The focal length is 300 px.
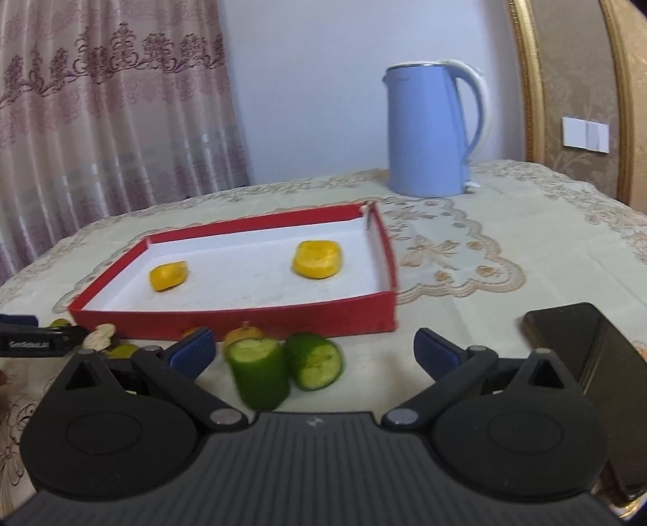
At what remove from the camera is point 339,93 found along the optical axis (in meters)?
1.116

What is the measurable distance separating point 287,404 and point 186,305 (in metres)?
0.163

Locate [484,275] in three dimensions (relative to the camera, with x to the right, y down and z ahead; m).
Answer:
(0.159, 0.018, 0.249)

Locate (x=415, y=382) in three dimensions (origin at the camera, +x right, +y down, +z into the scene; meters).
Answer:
(0.060, 0.076, 0.163)

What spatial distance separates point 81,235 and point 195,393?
84.9 cm

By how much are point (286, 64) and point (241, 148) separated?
481 mm

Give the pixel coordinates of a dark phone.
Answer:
[586,339]

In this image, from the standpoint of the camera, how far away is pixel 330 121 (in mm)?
1193

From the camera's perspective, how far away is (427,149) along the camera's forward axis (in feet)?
1.468

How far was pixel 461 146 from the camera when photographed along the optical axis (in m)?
0.437

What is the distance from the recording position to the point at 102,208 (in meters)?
0.896

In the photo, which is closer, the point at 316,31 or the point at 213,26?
the point at 316,31

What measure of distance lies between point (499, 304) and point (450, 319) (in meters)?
0.048

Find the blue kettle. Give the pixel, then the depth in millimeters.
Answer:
[429,129], 433 millimeters

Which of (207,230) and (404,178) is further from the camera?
(404,178)

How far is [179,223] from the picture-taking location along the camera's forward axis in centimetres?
55.5

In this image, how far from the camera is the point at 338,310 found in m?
0.197

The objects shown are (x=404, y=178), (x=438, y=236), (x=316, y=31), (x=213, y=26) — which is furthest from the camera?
(x=213, y=26)

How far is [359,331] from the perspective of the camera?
20.6 cm
